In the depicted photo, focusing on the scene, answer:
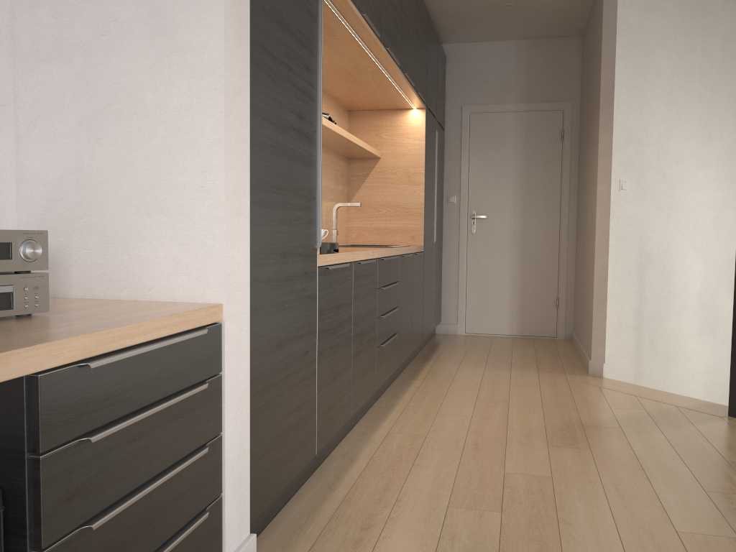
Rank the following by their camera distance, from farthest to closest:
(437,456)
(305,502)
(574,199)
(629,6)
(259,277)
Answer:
(574,199)
(629,6)
(437,456)
(305,502)
(259,277)

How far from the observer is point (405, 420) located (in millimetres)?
3197

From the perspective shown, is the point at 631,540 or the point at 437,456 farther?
the point at 437,456

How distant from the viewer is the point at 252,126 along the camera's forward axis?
1.71 meters

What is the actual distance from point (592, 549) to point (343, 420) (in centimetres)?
113

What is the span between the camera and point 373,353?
127 inches

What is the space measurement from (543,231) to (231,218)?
4633 mm

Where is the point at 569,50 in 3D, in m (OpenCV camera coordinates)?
(1.79, -2.00, 5.65)

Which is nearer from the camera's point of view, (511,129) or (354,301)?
(354,301)

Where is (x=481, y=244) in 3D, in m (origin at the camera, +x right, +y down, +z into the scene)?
(1.06, -0.29, 5.93)

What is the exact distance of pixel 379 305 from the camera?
3.33 meters

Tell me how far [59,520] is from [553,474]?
195cm

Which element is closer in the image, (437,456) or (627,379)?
(437,456)

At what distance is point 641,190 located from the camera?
14.1 ft

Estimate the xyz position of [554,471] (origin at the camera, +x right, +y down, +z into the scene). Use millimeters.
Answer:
(737, 771, 2519)

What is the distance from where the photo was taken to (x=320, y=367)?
92.8 inches

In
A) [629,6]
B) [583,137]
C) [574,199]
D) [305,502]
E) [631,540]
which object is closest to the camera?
[631,540]

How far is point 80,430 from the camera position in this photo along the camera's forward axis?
3.50 ft

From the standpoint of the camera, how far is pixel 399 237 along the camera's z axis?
15.9ft

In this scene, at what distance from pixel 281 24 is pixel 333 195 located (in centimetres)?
266

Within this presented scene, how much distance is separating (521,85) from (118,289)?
4.92 m

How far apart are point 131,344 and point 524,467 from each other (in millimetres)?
1843

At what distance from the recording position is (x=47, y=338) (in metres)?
1.03
